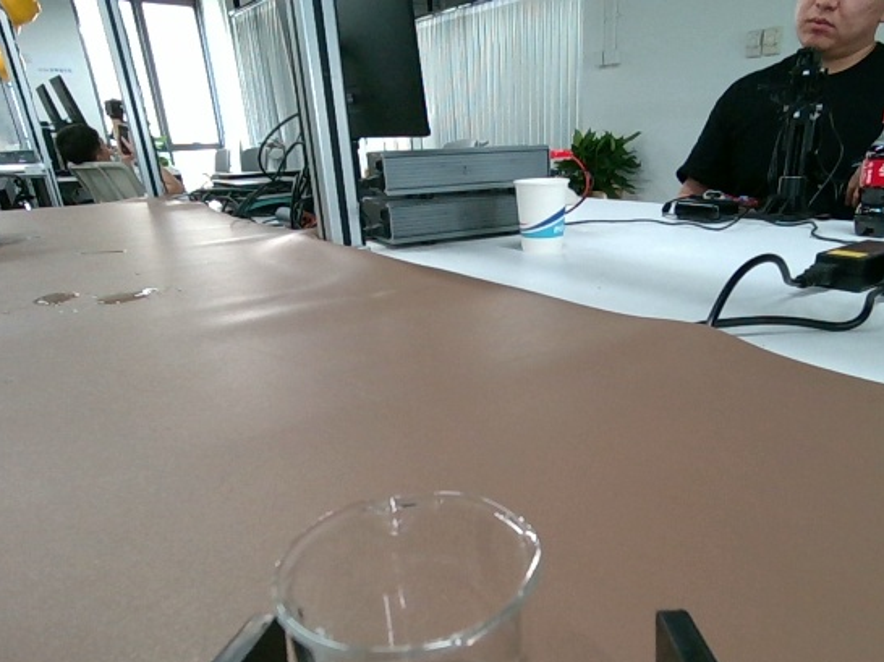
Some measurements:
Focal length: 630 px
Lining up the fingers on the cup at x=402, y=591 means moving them 2 centimeters to the left and 0 centimeters up.
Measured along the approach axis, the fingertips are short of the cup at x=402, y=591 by 1 centimeter.
